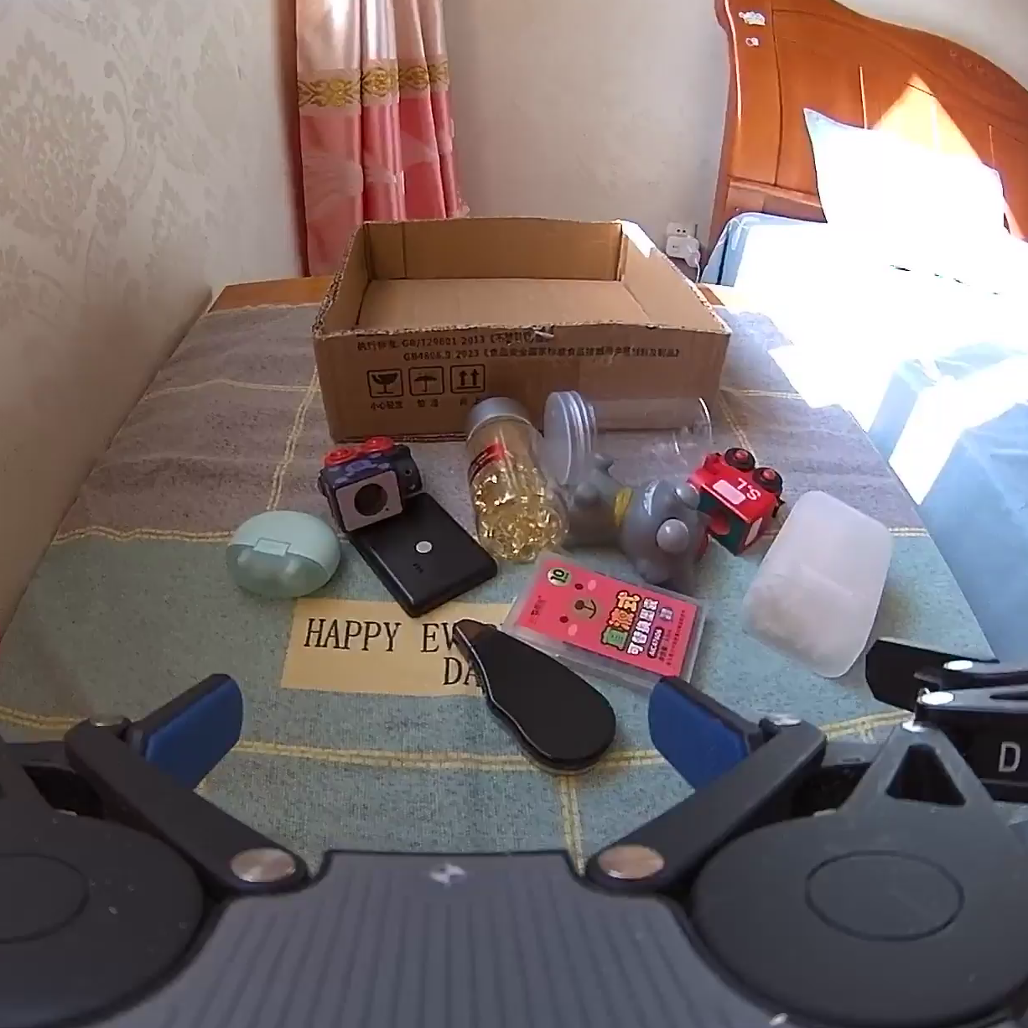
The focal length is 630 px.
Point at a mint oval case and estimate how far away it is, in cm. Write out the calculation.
Position in the image: (282, 554)
Edges: (226, 554), (341, 554)
Size in the image = 341 − 226 = 115 px
Physical size ≈ 5.9 cm
Depth = focal length × physical size / size in the image = 630 × 5.9 / 115 = 32.3 cm
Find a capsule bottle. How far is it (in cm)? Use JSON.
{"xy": [510, 490], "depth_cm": 29.7}
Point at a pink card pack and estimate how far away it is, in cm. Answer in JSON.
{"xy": [610, 625], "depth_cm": 27.7}
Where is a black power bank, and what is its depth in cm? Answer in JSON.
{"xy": [423, 561], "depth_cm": 31.0}
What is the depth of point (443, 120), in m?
1.02
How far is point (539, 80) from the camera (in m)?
1.18
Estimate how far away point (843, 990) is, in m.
0.04
